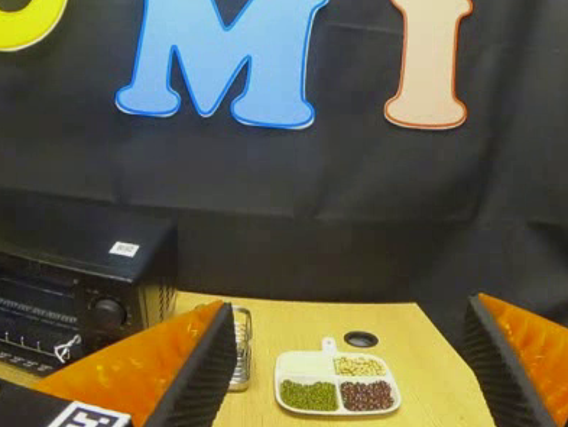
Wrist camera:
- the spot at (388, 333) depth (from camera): 27.8 inches.
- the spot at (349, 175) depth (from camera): 31.3 inches.
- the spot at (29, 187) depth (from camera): 30.8 inches.
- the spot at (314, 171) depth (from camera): 31.2 inches.
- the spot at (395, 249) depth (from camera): 32.6 inches.
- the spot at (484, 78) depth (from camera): 30.2 inches.
